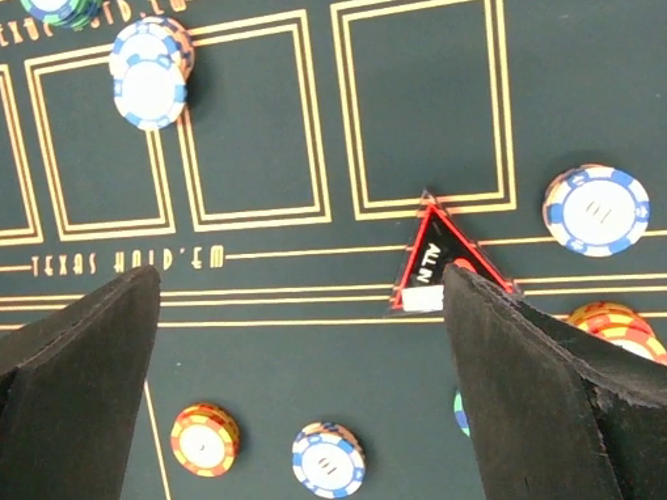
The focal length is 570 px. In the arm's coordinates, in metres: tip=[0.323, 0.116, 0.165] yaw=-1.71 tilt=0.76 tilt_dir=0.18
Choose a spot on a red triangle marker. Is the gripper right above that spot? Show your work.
Red triangle marker: at (440, 248)
Spot straight below the gripper: (383, 231)
Offset right in the picture ≈ 0.029 m
Offset up in the picture ≈ -0.007 m
Picture right, in the arm's axes = (cos(yaw), sin(yaw)) = (cos(-1.71), sin(-1.71)) = (-0.139, -0.990)
Picture up, in the arm's axes = (-sin(yaw), cos(yaw)) = (0.990, -0.139)
Move = offset right · picture right + offset up · picture up = 0.029 · (-0.139, -0.990) + (-0.007) · (0.990, -0.139) = (-0.011, -0.028) m
New position = tip + move = (0.323, 0.116) + (-0.011, -0.028) = (0.312, 0.088) m
Distance to move = √((-0.011)² + (-0.028)²) = 0.030 m
Lined up (within 0.02 m)? 0.030 ≥ 0.02, so no
